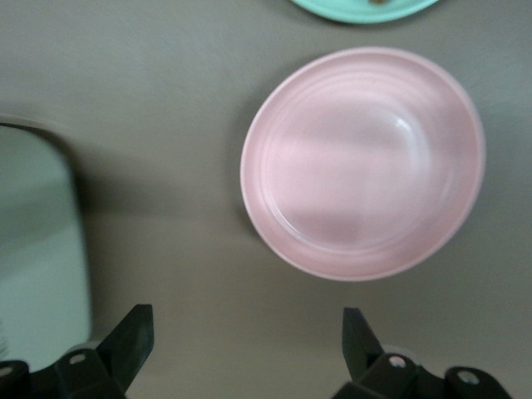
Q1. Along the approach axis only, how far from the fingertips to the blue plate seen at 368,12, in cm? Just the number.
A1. 9.0

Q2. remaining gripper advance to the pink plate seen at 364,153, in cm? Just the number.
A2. 12.8

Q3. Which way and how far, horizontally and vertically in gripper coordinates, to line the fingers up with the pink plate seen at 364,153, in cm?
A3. right 9.4, up 9.5

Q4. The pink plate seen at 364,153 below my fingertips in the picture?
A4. no

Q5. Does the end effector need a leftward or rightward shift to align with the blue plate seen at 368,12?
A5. right

